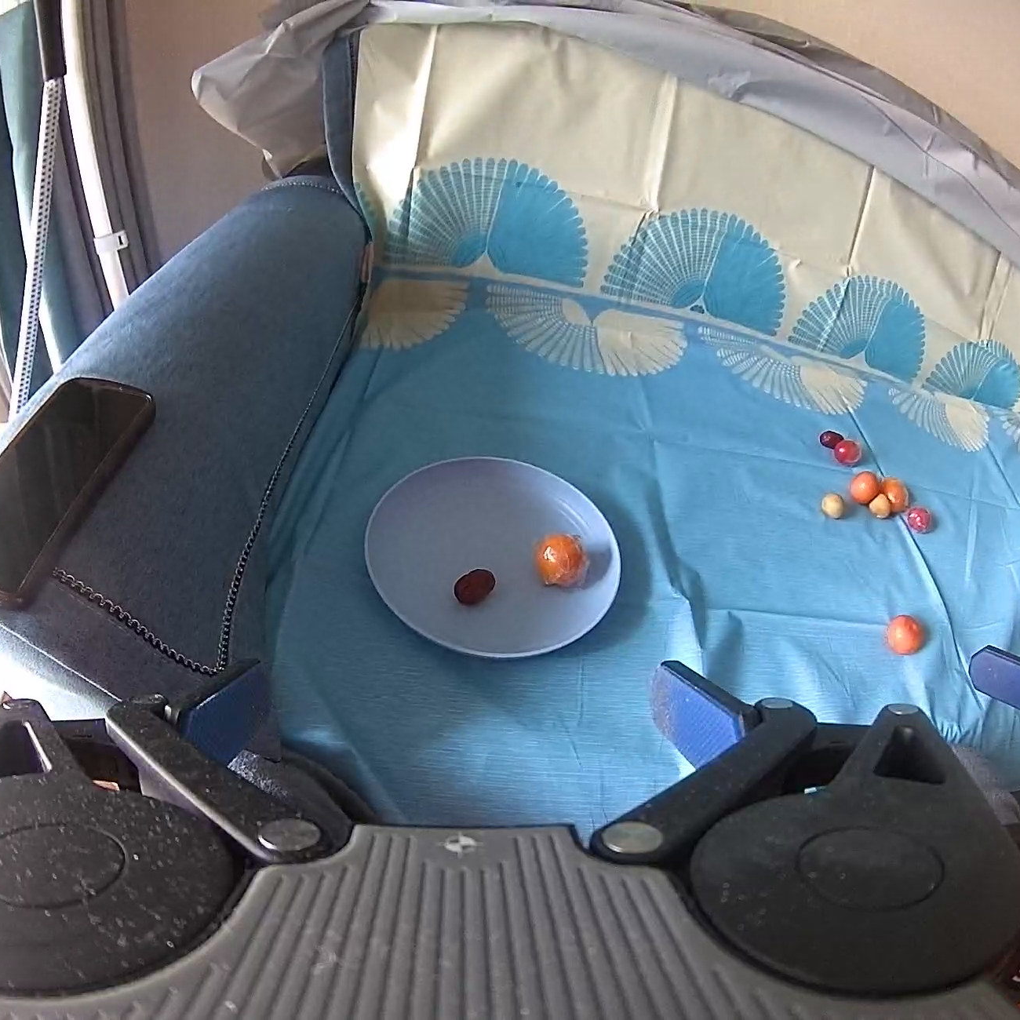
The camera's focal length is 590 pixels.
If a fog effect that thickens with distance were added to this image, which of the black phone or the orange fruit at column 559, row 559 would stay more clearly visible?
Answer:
The black phone
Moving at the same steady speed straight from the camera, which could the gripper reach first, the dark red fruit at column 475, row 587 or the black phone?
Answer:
The black phone
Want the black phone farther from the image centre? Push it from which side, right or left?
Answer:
Right
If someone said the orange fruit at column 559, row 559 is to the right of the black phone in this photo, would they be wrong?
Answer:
No
